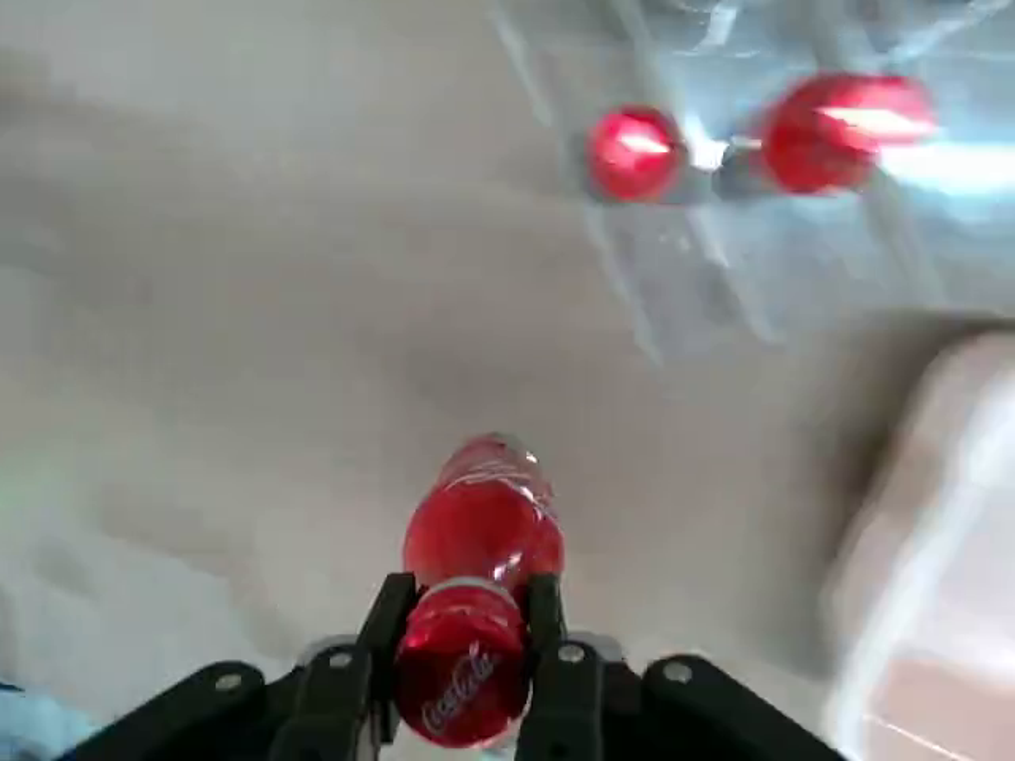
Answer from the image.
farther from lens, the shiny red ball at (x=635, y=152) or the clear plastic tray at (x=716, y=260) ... clear plastic tray
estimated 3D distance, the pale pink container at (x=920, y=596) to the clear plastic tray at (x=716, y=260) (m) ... 0.33
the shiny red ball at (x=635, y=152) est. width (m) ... 0.05
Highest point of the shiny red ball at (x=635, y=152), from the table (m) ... 0.17
